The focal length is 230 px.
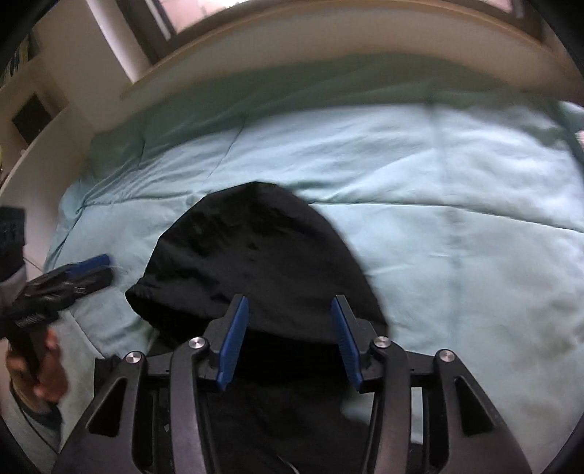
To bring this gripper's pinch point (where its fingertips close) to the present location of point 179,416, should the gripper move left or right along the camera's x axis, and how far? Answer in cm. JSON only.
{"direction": "left", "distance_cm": 3.1}

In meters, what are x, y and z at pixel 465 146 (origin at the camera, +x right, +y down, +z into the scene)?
(0.273, -0.151, 0.247)

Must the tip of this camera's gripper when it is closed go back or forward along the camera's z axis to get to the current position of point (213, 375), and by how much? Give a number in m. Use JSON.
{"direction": "back", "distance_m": 0.065}

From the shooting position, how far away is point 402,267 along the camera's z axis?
215 millimetres

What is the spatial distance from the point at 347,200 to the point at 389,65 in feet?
1.094

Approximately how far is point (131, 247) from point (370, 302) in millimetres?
405

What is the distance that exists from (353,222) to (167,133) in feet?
1.809

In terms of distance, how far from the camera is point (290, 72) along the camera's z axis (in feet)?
1.272

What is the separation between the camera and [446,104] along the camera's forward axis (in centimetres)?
28.3

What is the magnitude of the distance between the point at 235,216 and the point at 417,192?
0.225 meters

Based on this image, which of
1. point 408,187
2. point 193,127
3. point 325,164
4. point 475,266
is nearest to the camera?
point 475,266

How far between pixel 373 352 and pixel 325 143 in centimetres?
32.2

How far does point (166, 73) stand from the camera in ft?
1.332

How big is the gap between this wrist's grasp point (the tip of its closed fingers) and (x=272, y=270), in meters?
0.084

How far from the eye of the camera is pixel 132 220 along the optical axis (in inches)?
15.39

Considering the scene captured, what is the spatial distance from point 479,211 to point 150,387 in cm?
34.1

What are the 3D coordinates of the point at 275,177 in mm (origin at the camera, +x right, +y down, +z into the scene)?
(-23, -96, 322)

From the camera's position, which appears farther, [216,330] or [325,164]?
[325,164]

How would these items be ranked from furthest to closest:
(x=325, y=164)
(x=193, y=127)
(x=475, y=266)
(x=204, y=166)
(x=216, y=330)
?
1. (x=193, y=127)
2. (x=204, y=166)
3. (x=325, y=164)
4. (x=475, y=266)
5. (x=216, y=330)

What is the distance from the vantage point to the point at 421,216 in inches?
9.18

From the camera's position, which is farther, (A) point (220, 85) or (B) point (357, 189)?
(A) point (220, 85)

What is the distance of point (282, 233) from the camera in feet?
0.747

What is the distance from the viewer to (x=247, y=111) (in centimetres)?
42.5

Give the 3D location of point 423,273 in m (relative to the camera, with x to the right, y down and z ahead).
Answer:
(0.140, 0.032, 0.205)

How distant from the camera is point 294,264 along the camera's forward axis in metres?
0.211

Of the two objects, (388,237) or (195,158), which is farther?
(195,158)

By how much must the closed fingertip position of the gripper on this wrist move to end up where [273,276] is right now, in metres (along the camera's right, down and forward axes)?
(-0.017, -0.005, 0.078)
